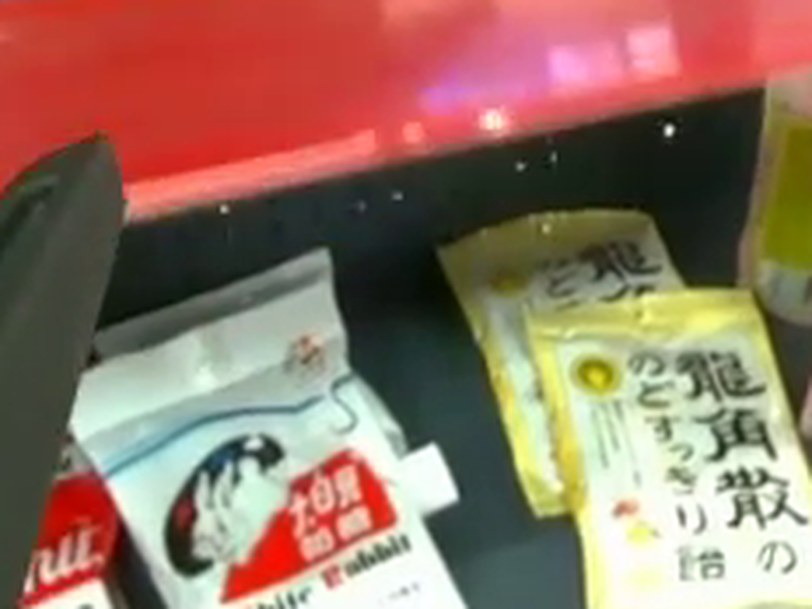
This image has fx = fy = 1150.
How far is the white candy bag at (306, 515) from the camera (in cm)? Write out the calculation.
Actual size ≈ 12.3 cm
Edge pixels: (155, 582), (402, 474)
Apparent size = √((402 − 155)² + (582 − 474)²) = 270 px
Distance from the camera = focal length × actual size ÷ apparent size = 1150 × 12.3 ÷ 270 = 52.4 cm
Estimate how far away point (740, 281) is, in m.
0.679
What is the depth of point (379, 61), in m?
0.202
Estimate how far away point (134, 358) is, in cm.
57.0
